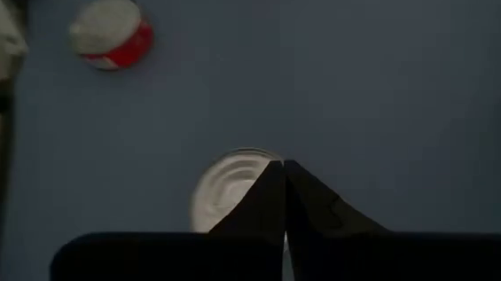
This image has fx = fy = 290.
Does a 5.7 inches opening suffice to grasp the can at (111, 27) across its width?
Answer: yes
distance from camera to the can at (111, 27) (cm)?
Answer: about 30.5 centimeters
